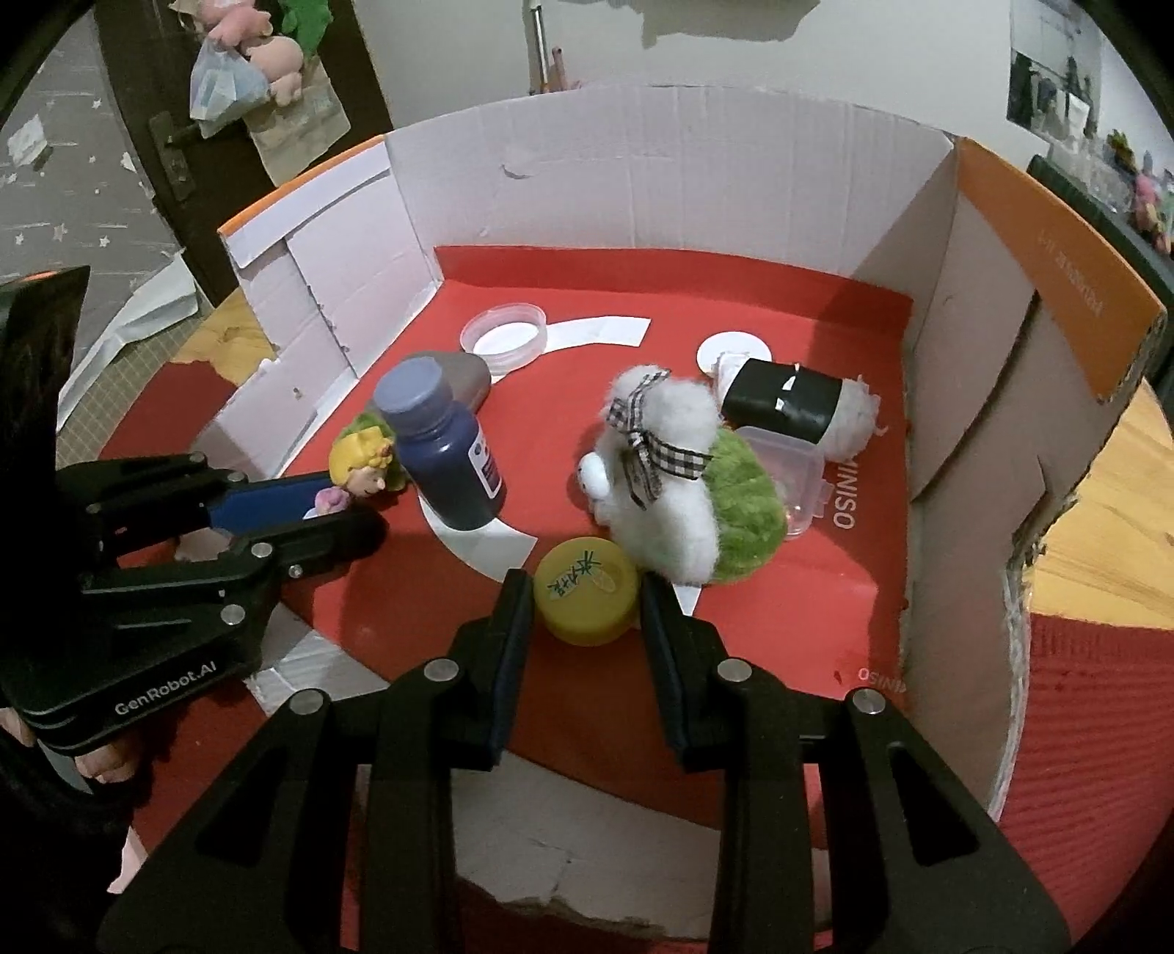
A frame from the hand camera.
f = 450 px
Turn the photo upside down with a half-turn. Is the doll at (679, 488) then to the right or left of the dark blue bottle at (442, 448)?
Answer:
left
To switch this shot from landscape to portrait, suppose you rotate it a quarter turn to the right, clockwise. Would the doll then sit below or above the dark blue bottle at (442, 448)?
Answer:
below
